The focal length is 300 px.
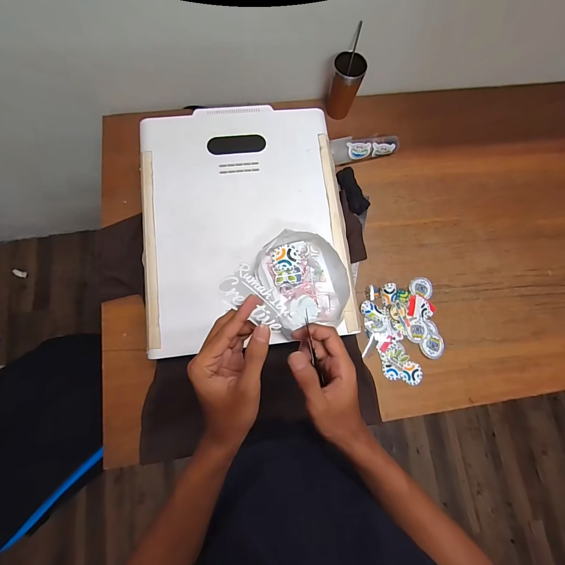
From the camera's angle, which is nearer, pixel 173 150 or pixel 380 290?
pixel 173 150

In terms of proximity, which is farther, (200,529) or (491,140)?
(491,140)

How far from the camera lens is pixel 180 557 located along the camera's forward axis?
309 millimetres

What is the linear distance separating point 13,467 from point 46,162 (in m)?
1.43

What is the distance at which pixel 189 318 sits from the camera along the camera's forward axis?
57.0 cm

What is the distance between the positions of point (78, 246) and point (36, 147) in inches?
21.19

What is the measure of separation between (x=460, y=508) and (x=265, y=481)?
1500 millimetres

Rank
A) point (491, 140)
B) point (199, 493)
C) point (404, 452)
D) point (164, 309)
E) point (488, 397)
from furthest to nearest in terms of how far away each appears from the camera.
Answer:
point (404, 452) > point (491, 140) > point (488, 397) > point (164, 309) > point (199, 493)

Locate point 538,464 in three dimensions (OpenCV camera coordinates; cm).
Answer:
(123.7, 87.7, 144.1)

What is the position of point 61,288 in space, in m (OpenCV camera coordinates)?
(-1.125, 0.029, 1.522)

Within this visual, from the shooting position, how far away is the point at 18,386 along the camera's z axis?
92.1 cm

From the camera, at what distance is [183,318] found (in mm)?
566

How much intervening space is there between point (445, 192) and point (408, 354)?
472 millimetres

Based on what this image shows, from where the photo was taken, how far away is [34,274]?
1529mm

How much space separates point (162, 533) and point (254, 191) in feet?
1.81

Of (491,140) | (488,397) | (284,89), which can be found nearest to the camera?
(488,397)

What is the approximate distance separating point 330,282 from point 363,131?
1.797 ft

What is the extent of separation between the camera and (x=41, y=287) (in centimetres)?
151.3

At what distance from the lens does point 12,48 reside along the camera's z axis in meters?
1.28

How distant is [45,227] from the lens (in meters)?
1.64

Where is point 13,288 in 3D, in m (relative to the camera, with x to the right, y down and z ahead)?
(-1.351, 0.029, 1.499)

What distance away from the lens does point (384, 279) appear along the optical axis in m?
0.76

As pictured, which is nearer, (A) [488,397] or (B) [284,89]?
(A) [488,397]
